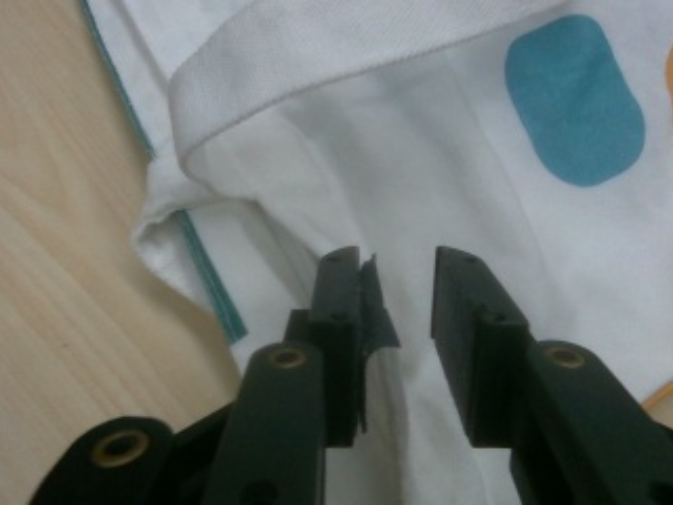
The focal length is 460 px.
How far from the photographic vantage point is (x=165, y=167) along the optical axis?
151mm

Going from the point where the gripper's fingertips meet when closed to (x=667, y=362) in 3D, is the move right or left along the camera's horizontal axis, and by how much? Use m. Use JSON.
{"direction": "right", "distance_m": 0.114}

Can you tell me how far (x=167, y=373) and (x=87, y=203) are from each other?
2.55 inches

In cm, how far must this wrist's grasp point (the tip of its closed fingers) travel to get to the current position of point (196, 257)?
6.5

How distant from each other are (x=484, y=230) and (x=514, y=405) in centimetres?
10.6

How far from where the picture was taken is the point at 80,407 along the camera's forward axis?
0.442 feet

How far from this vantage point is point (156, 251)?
145 mm

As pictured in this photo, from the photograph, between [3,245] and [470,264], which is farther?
[3,245]

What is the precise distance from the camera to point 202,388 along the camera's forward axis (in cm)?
14.2

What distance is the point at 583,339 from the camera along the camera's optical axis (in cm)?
16.8

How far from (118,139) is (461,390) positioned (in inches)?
5.84

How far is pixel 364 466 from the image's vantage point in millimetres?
128

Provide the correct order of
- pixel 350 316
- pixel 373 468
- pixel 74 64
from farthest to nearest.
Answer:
pixel 74 64 → pixel 373 468 → pixel 350 316

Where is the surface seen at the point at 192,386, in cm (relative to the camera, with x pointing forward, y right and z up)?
(14.2, -4.4, -4.1)

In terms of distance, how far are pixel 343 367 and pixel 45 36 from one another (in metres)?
0.183

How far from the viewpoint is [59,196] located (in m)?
0.156

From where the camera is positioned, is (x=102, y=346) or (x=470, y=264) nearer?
(x=470, y=264)

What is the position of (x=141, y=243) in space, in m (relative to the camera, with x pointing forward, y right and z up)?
(0.148, -0.062, 0.003)

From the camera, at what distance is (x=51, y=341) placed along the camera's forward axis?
0.140 metres

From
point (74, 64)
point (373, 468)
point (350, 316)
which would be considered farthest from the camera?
point (74, 64)

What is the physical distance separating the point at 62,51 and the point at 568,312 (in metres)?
0.217

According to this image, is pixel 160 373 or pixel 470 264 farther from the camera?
pixel 160 373

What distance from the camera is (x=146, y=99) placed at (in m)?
0.171

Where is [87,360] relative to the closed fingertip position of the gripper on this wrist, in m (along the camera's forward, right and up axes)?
(0.028, -0.088, -0.024)

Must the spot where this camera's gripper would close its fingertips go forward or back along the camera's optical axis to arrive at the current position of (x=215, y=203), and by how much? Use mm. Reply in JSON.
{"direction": "forward", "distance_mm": 41}

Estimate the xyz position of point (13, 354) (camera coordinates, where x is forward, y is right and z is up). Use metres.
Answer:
(0.137, -0.095, -0.030)

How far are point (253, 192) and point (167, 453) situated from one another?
0.103 m
